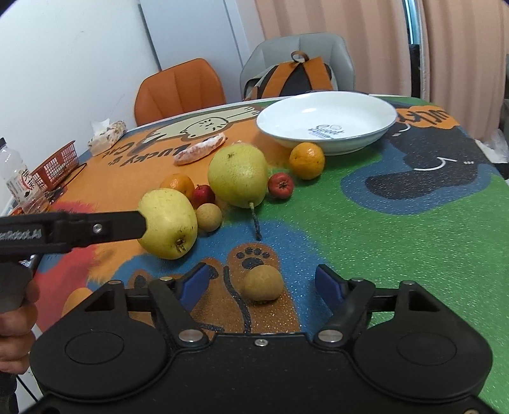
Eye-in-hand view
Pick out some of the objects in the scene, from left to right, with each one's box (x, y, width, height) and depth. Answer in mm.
- tissue pack: [88, 119, 39, 37]; 591 mm
- orange chair: [134, 58, 92, 68]; 1044 mm
- yellow-green pear: [138, 188, 60, 72]; 182 mm
- orange tangerine: [160, 173, 35, 28]; 252 mm
- brown longan fruit: [196, 203, 27, 29]; 218 mm
- yellow-green pear: [208, 143, 61, 97]; 210 mm
- gray chair: [240, 33, 115, 65]; 690 mm
- brown longan fruit: [242, 265, 42, 37]; 153 mm
- orange black backpack: [243, 51, 95, 49]; 716 mm
- white plate: [257, 91, 140, 64]; 345 mm
- orange tangerine: [289, 142, 36, 38]; 235 mm

